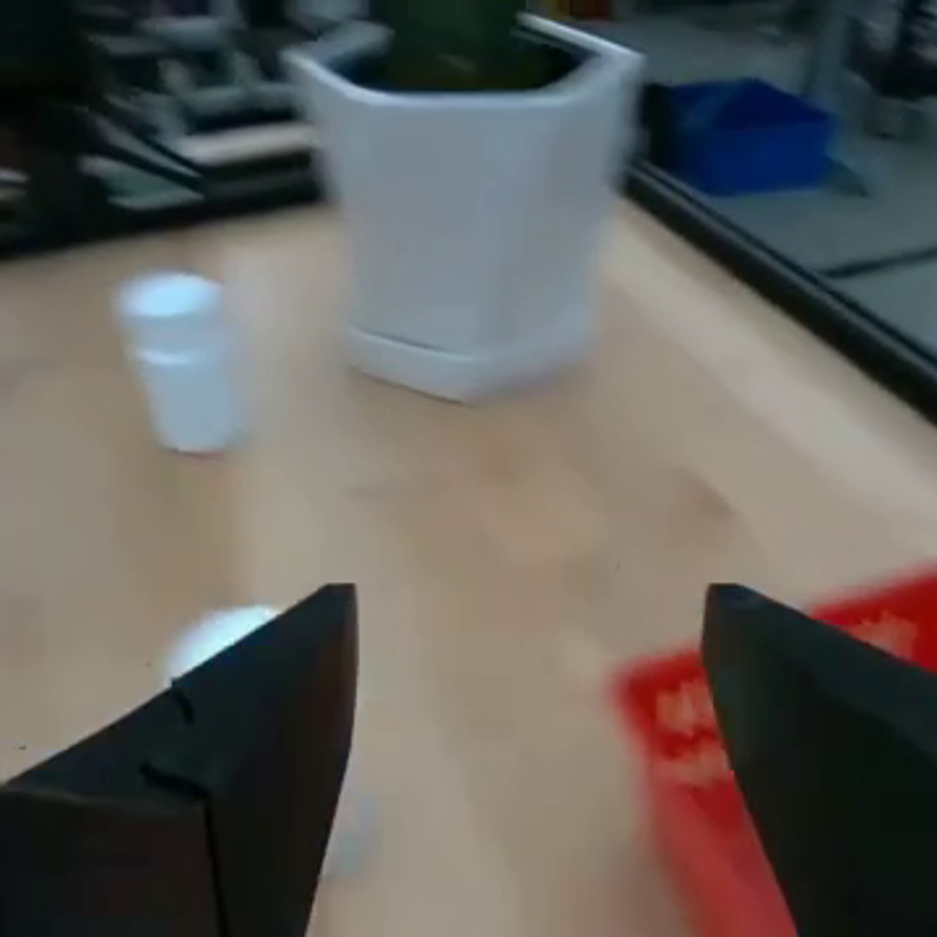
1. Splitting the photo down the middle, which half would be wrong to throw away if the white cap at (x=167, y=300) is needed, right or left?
left
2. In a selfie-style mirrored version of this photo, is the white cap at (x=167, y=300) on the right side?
yes
